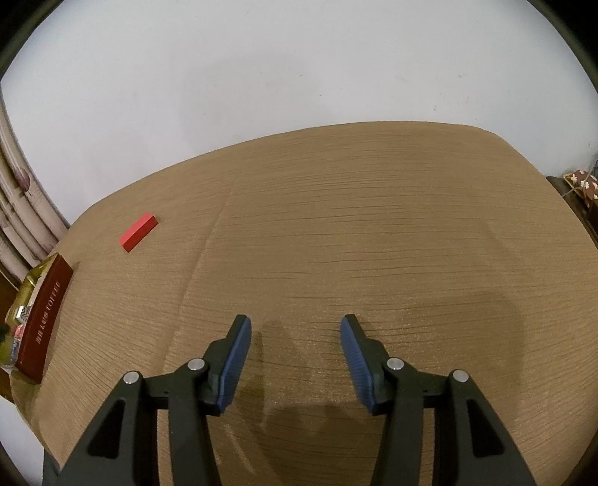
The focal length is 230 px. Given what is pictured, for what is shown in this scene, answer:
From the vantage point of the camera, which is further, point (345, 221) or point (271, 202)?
point (271, 202)

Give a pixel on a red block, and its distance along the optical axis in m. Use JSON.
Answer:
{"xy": [139, 232], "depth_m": 0.257}

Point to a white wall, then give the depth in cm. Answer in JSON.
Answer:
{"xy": [299, 67], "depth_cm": 29.5}

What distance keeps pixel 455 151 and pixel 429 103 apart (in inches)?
5.08

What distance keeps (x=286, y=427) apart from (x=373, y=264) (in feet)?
0.419

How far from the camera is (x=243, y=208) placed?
0.253 metres

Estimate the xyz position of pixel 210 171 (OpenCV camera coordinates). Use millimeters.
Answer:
(-149, -136, 351)

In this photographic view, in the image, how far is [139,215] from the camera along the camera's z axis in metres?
0.322

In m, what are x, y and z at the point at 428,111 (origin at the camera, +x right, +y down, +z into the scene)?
(0.236, -0.257, 0.312)

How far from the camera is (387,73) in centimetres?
27.8

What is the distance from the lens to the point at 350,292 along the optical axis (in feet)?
0.515

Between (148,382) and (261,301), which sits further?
(261,301)

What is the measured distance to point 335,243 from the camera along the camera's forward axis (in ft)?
0.621

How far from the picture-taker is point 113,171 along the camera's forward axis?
18.60 inches

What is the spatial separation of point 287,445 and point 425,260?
0.159 metres

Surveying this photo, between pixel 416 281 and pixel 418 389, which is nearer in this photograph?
pixel 418 389

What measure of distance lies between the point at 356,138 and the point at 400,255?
0.233 meters

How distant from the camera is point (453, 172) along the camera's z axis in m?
0.224

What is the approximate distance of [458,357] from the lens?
10.6cm
